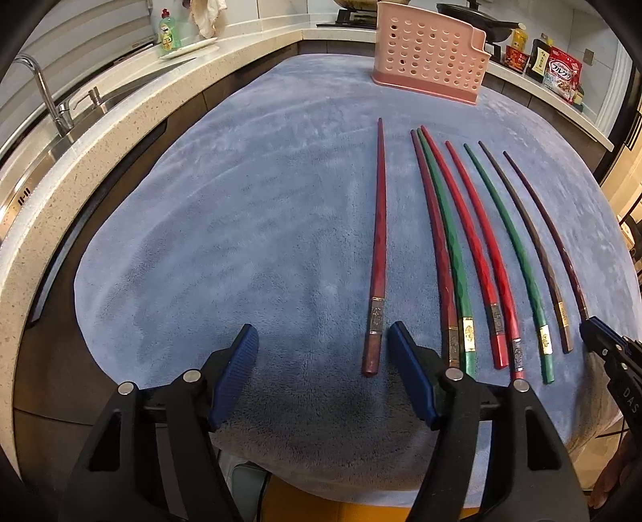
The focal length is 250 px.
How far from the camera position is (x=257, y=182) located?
177mm

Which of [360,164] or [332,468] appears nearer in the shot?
[332,468]

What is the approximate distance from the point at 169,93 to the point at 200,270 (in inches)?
10.54

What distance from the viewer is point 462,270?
0.442 feet

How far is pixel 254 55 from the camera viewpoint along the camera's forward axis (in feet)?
1.186

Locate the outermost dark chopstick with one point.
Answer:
(557, 239)

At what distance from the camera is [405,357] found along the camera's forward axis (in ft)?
0.296

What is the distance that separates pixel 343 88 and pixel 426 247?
27.4 centimetres

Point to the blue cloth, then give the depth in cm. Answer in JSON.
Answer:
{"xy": [240, 224], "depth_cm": 15.6}

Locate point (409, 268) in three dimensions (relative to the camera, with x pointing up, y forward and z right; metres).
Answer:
(-0.005, 0.140, 0.052)

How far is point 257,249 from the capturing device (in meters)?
0.147

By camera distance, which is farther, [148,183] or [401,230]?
[148,183]

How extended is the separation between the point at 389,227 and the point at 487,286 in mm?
75

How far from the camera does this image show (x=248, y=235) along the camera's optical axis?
0.499ft

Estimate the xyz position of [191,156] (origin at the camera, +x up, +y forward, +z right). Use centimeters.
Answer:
(10.1, 20.1, -12.7)

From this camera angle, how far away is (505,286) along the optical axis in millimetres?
128

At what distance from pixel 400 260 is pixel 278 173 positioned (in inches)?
4.41

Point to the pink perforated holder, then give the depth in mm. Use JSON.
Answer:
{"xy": [431, 66], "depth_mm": 258}

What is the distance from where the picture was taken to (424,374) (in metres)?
0.073

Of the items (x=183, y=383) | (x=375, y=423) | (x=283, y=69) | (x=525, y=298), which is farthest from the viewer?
(x=283, y=69)
